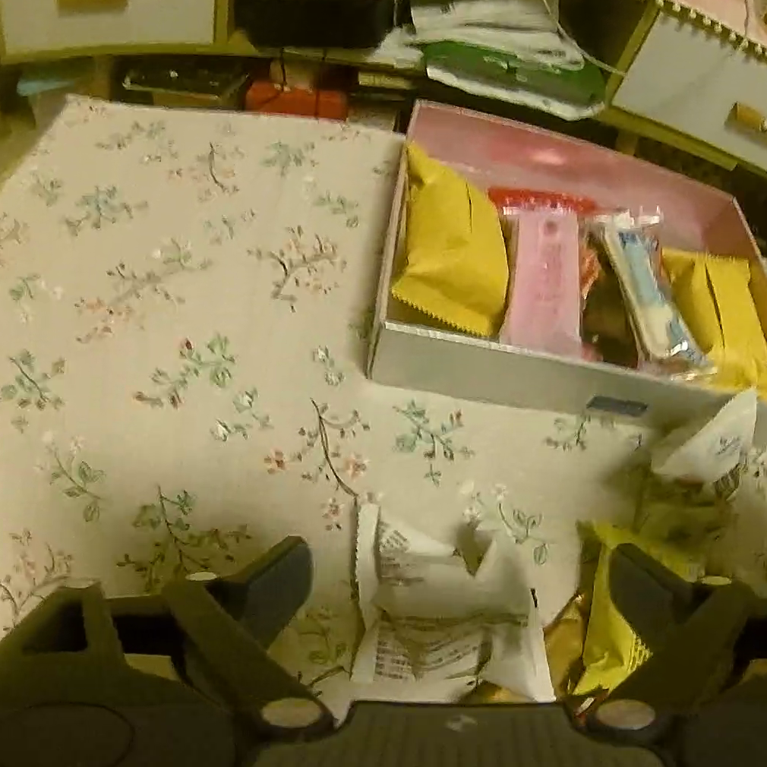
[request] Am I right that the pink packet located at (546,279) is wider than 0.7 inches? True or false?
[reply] true
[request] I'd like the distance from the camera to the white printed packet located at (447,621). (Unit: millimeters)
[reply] about 196 millimeters
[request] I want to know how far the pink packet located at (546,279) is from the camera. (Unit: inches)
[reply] about 10.9 inches
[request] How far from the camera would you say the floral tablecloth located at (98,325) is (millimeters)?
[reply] about 241 millimeters
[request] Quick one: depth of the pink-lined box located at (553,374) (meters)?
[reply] about 0.263 meters
